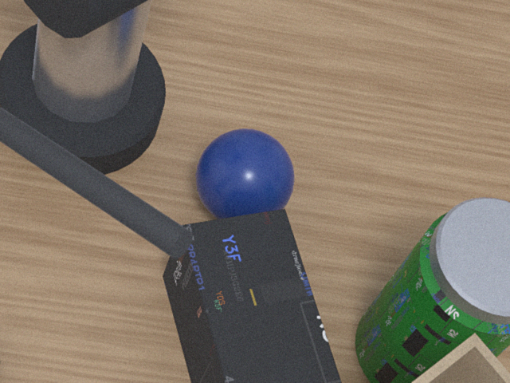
How much distance lies between the surface at (71, 88) and the ball near (244, 174), point to point?
=> around 12.4 cm
What distance is there between the surface at (22, 272) and the surface at (139, 140)?
=> around 11.7 cm
Give the 3D distance separating the surface at (381, 273) and the surface at (459, 301).
=> around 17.0 cm
Say how much deeper the ball near (244, 174) sits than the surface at (459, 301).
=> around 10.9 cm
The surface at (381, 273) — depth?
=> around 82.1 cm
Tell me how far into the scene the surface at (287, 264) sits, measured from the camera.
=> around 72.0 cm
